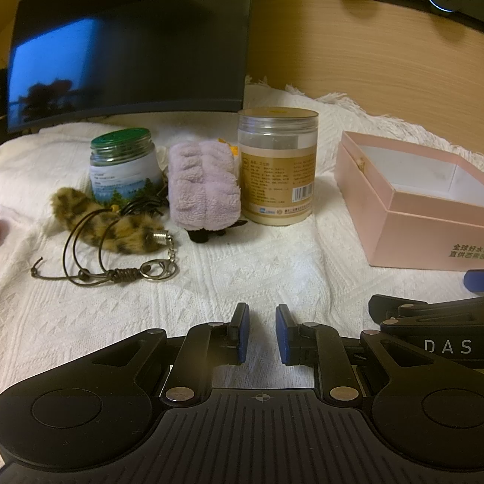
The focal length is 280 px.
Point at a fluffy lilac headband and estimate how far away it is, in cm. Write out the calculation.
Pixel: (203, 186)
Opposite edges: (168, 187), (237, 184)
Apparent size = sqrt((237 - 168)^2 + (187 - 184)^2) = 69 px
True size: about 5.3 cm
Distance = focal length * true size / apparent size = 280 * 5.3 / 69 = 21.5 cm
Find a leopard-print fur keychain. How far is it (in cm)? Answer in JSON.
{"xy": [105, 223], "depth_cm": 21.3}
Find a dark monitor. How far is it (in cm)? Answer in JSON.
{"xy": [126, 59], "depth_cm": 32.4}
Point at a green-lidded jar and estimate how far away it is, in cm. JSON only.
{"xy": [124, 168], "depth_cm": 23.5}
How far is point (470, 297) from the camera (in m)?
0.19
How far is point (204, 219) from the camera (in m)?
0.20
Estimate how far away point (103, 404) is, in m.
0.05
